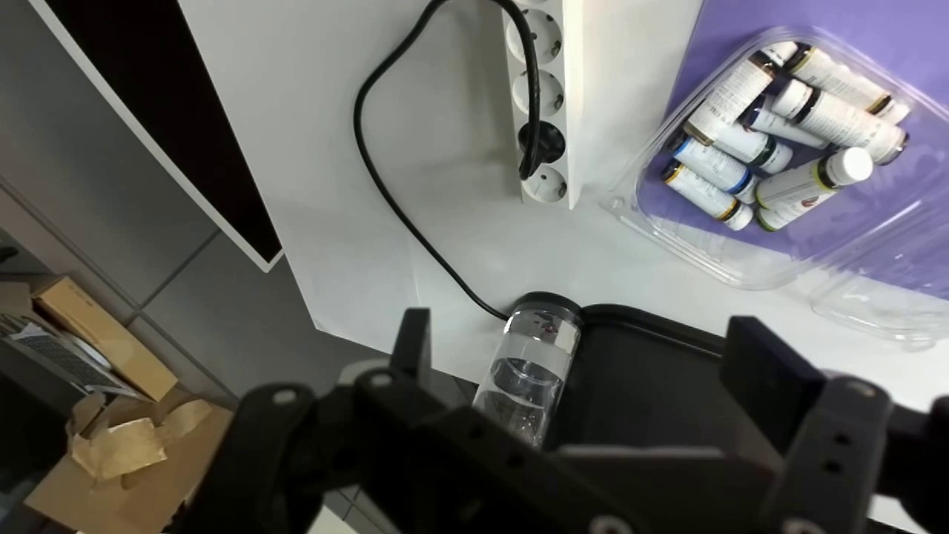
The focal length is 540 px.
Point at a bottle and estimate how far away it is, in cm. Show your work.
Pixel: (815, 110)
Edges: (780, 93), (900, 152)
Size in pixels = √((900 - 780)² + (152 - 93)²) = 134 px
Physical size ≈ 7.9 cm
Distance = focal length · physical size / size in pixels = 540 · 7.9 / 134 = 31.8 cm
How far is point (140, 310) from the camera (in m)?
1.226
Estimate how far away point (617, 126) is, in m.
0.448
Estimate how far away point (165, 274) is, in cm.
126.7
